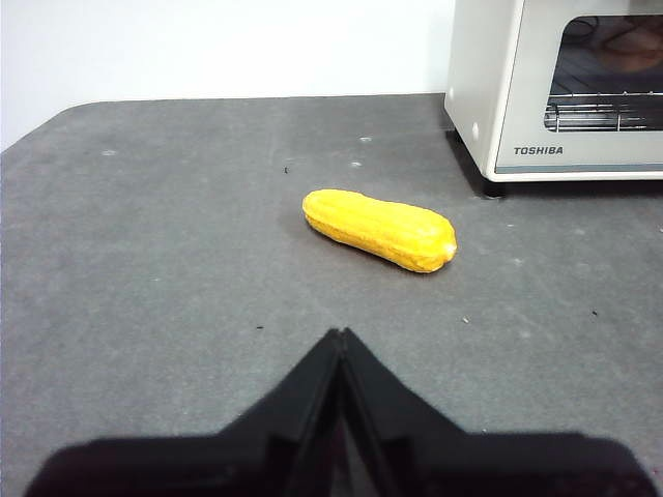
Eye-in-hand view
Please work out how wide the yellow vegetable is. roughly 3.9cm
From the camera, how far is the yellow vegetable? roughly 32.8cm
